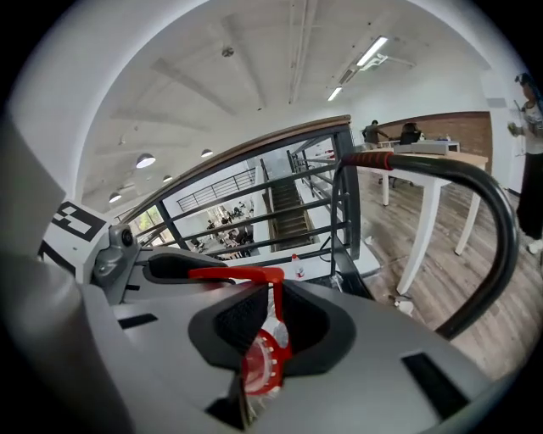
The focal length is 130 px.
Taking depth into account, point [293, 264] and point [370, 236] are 90.1 centimetres apart.
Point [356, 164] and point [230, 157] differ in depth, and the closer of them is point [356, 164].
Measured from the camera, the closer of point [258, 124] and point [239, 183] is point [258, 124].
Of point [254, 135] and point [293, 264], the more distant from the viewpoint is point [254, 135].
